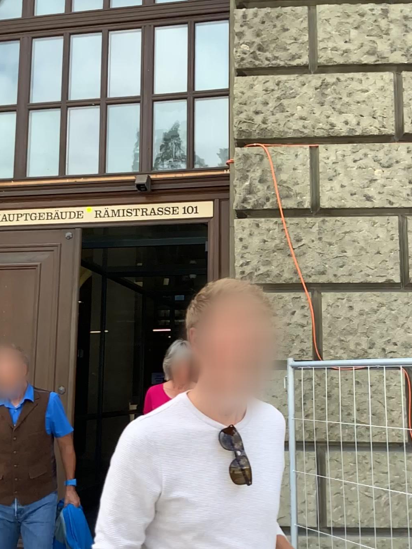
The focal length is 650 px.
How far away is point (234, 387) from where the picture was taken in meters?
1.58

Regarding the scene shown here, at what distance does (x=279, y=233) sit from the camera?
426cm

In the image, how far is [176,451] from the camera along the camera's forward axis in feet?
4.96

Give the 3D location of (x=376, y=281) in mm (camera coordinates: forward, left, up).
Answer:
(4154, -1107, -47)

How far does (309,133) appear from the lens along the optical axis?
4.38 m

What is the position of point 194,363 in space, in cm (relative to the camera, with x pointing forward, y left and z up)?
(160, 3, -22)

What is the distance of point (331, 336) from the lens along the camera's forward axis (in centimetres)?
410

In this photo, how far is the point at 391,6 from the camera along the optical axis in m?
4.49

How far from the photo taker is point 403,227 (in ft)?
13.8

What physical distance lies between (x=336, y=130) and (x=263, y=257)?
1.01m

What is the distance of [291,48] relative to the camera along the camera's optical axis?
4.50 m

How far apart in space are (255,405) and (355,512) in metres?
2.62

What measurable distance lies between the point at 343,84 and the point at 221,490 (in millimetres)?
3536

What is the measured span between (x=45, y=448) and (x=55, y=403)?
266mm

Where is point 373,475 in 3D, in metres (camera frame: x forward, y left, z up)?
(3.92, -1.03, -1.24)

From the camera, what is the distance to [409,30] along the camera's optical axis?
446 centimetres
